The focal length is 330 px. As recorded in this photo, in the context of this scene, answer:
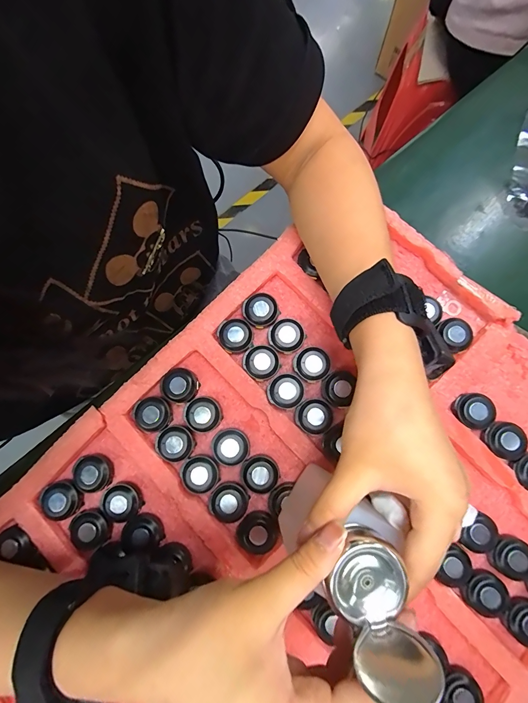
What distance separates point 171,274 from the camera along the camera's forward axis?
0.33 meters

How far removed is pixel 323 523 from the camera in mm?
168

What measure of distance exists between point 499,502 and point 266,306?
24.4cm

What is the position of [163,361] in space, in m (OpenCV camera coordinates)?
(-0.084, 0.008, 0.278)

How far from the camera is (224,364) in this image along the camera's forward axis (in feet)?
0.91

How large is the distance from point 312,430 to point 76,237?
20.9 cm

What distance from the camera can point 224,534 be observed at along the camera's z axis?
26.0cm

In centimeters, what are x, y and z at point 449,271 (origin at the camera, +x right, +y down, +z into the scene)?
(15.9, -6.9, 28.5)

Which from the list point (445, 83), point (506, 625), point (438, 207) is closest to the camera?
point (506, 625)

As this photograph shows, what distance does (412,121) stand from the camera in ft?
2.53

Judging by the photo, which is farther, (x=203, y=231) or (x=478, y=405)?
(x=203, y=231)

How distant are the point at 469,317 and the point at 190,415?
252mm

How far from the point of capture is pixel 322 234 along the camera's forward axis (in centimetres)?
23.1

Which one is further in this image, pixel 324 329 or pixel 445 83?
pixel 445 83

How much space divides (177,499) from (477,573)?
0.773ft

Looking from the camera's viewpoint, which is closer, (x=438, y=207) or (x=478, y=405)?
(x=478, y=405)

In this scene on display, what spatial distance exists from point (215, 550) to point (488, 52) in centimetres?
83.8

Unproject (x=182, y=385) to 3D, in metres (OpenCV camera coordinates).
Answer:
(-0.068, 0.028, 0.274)

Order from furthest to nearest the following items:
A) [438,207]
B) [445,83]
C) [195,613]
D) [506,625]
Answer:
[445,83], [438,207], [506,625], [195,613]

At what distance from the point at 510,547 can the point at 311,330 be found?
0.22 m

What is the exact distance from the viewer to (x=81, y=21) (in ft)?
0.45

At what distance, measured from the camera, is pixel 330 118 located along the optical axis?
24.9cm

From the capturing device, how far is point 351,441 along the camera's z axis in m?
0.17
